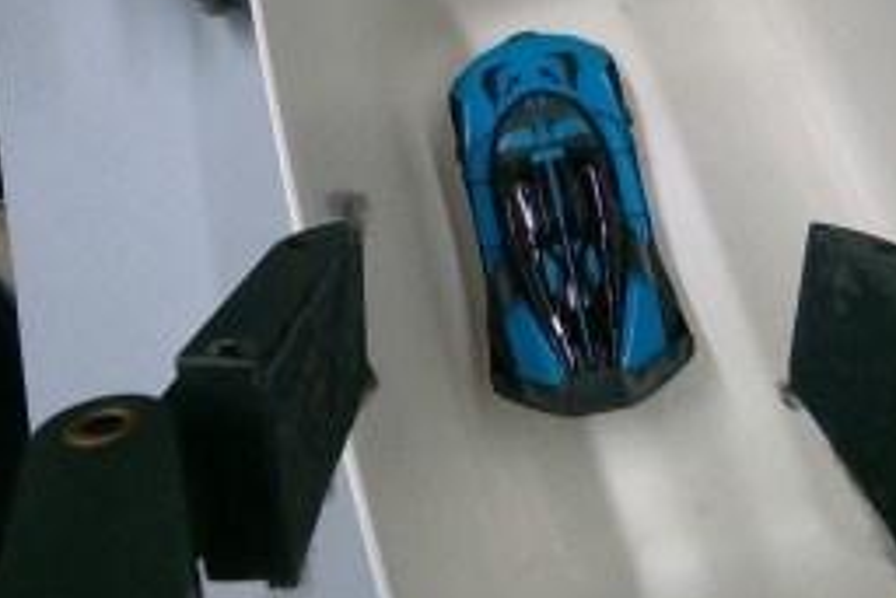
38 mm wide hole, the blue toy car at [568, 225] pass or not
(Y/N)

N

